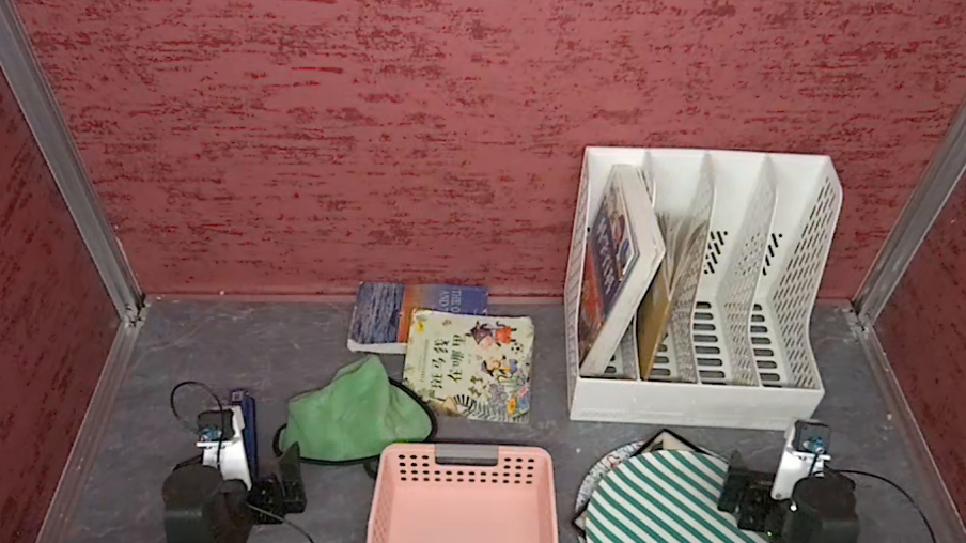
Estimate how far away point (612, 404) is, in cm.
105.8
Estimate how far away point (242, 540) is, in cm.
80.5
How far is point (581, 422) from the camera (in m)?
1.085
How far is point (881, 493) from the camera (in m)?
1.019
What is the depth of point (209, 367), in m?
1.142
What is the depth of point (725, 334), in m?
1.187
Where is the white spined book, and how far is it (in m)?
(626, 252), 0.955 m
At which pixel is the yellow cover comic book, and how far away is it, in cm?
(671, 293), 92.2 cm
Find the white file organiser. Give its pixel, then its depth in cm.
(699, 288), 105.2 cm
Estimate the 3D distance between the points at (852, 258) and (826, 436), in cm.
51.5
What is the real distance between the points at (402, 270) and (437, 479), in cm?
37.9
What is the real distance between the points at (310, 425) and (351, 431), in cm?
5.9
